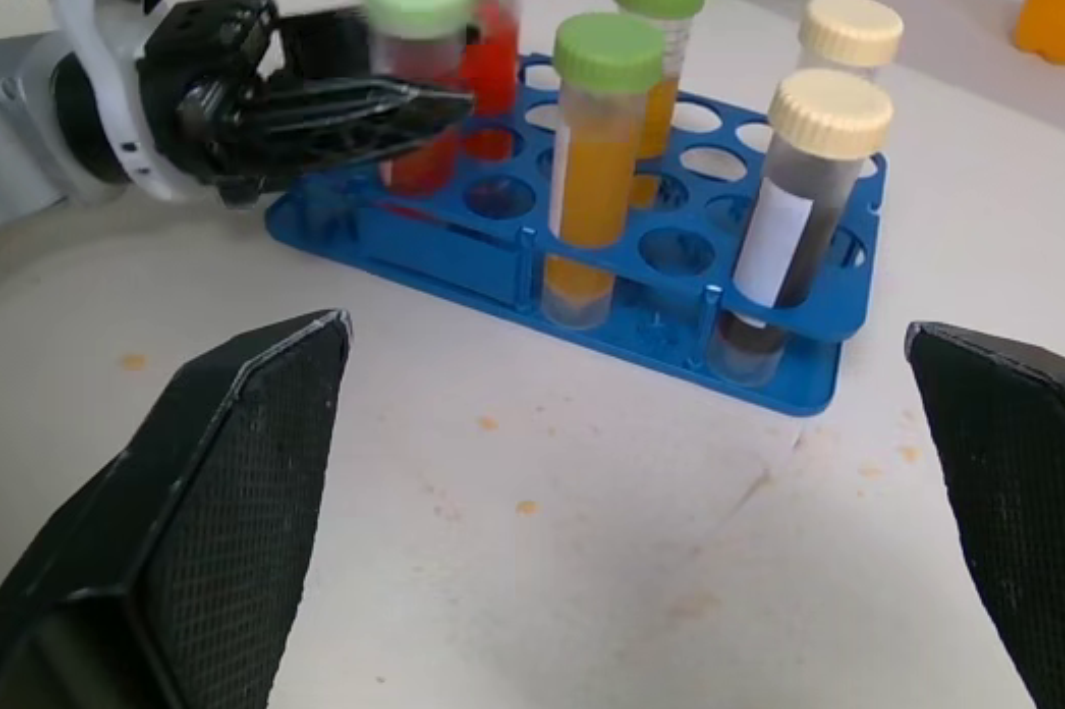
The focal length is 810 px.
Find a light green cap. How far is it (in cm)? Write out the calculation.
Position in the image: (607, 51)
Edge pixels: (554, 52), (660, 52)
Apparent span = 660 - 554 = 106 px
True span ≈ 3.4 cm
Depth = focal length * true span / apparent span = 810 * 3.4 / 106 = 26.0 cm
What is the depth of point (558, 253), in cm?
29.9
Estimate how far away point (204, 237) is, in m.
0.347
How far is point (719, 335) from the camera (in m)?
0.303
